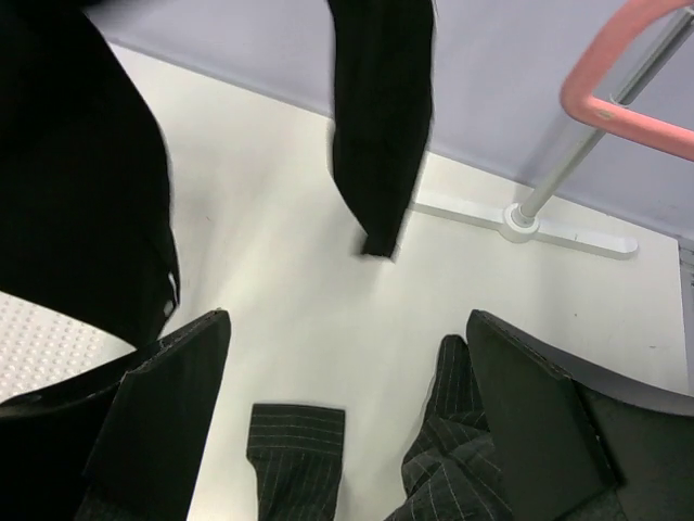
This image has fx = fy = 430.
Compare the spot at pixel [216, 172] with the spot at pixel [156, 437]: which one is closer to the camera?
The spot at pixel [156, 437]

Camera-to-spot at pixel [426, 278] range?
Around 60.1 centimetres

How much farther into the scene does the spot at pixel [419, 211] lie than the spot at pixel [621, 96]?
Around 22.7 centimetres

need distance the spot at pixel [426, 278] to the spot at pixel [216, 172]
Around 35.8 centimetres

